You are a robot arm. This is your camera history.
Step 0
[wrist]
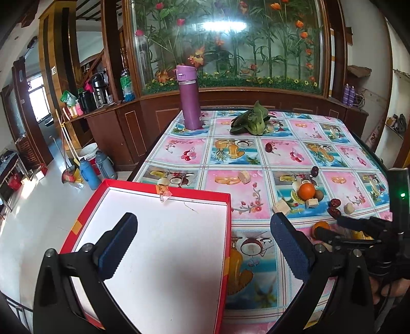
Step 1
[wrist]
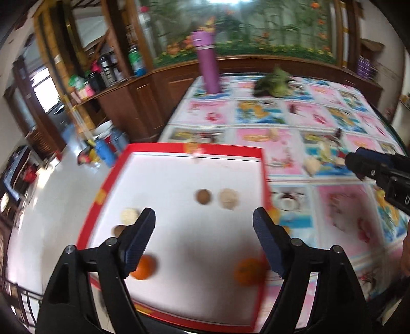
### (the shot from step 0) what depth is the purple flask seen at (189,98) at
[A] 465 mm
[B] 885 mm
A

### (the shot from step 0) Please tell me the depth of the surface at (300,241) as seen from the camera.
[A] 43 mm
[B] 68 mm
B

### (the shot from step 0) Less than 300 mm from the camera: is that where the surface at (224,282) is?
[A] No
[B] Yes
B

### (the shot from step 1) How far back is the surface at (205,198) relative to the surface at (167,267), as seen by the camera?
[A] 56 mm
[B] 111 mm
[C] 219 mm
A

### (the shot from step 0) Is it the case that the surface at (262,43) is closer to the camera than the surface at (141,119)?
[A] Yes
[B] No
A

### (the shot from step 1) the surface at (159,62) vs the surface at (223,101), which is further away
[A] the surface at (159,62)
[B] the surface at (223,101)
A

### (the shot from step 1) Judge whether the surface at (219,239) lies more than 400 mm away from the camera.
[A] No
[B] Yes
A

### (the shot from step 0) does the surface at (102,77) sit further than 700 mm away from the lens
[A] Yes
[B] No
A

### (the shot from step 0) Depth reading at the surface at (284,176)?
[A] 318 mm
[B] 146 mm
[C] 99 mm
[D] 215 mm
A

